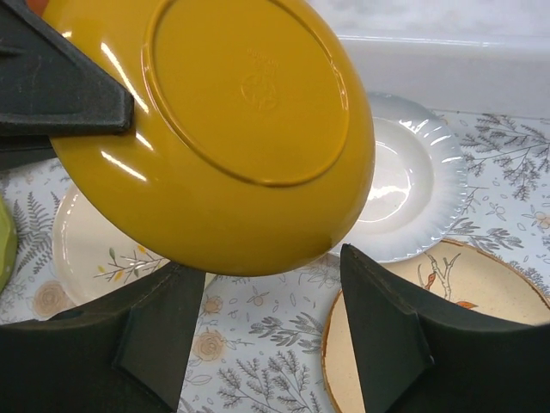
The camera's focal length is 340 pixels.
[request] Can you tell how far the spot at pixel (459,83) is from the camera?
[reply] Its depth is about 30.7 cm.
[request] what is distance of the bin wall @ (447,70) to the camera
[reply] Close to 28.8 cm.
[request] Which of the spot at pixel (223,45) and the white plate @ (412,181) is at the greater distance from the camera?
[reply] The white plate @ (412,181) is the farther one.
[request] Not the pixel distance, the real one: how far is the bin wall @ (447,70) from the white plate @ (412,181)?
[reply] Around 10.6 cm.
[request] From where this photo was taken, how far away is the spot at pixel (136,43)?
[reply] Its depth is about 10.6 cm.
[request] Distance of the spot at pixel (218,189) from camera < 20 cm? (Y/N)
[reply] Y
